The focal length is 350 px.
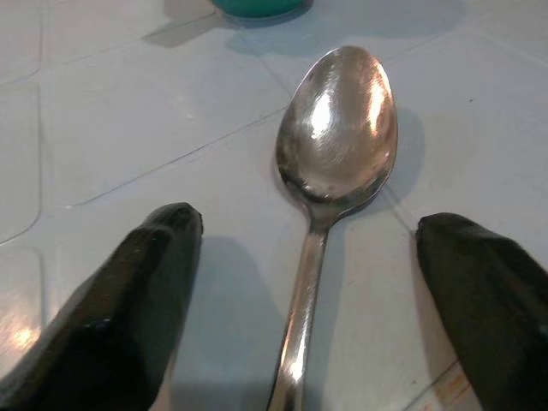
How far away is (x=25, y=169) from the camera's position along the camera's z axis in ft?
0.454

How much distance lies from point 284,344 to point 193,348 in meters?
0.024

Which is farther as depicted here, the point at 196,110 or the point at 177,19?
the point at 177,19

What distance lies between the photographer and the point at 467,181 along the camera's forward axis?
0.389 ft

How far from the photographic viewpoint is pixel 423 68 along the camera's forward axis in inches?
6.57

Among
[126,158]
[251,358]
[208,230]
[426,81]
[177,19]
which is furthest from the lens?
[177,19]

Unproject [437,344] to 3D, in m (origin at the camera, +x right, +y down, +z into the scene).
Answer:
(0.041, 0.037, 0.087)

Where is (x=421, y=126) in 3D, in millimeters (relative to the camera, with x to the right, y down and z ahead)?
(60, -30, 139)

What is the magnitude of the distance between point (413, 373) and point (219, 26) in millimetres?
205

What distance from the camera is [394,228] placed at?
110mm

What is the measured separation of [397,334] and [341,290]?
0.018 metres

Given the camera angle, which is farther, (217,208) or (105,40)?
(105,40)

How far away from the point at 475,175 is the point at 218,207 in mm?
91

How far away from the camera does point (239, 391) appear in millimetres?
83

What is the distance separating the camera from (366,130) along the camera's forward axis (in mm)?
113

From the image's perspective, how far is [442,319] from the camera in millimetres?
89

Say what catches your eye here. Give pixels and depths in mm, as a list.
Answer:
- metal spoon [334, 145]: 112 mm

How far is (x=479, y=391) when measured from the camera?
72 millimetres
